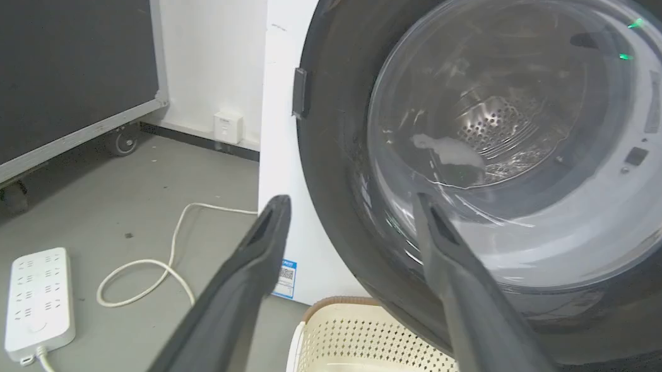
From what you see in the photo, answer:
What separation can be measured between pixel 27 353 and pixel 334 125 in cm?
64.5

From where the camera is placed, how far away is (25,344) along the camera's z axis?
526mm

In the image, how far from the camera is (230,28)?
97.9cm

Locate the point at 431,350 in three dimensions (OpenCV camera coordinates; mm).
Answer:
(182, 299, 542)

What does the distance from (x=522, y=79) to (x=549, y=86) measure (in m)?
0.04

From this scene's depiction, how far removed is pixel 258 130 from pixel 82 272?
64.7 cm

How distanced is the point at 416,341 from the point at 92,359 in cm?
57.0

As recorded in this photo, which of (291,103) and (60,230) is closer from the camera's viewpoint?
(291,103)

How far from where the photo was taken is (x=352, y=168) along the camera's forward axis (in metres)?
0.43

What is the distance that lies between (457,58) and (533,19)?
0.09 metres

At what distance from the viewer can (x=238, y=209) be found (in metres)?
0.94

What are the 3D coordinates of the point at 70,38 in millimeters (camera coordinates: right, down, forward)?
(-637, -362, 771)

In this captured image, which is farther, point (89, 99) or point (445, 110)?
point (89, 99)

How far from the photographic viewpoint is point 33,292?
610mm

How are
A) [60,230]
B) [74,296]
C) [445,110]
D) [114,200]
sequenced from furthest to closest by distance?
[114,200] > [60,230] > [74,296] > [445,110]

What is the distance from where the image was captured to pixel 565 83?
0.36 m

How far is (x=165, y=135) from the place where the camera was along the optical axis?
49.91 inches

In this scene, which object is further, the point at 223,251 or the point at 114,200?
the point at 114,200

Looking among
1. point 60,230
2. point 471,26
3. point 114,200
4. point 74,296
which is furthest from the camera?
point 114,200

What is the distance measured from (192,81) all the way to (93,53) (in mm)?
306

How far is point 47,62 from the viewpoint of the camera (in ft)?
2.41

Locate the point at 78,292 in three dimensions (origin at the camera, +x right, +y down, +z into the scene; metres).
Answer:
(-0.521, 0.220, 0.659)

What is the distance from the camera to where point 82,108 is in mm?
860
